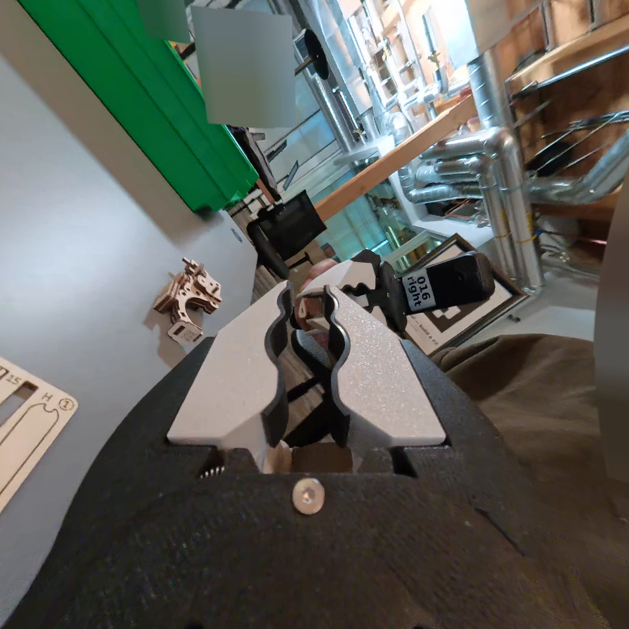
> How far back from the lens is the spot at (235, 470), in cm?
About 5.7 centimetres
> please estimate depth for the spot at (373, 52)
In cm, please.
About 366.8 centimetres
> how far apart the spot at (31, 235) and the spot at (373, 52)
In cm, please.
About 509.8 centimetres
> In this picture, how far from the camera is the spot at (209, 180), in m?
About 0.357 metres
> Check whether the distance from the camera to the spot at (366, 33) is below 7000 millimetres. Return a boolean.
True
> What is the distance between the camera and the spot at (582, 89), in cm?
About 225.8 centimetres
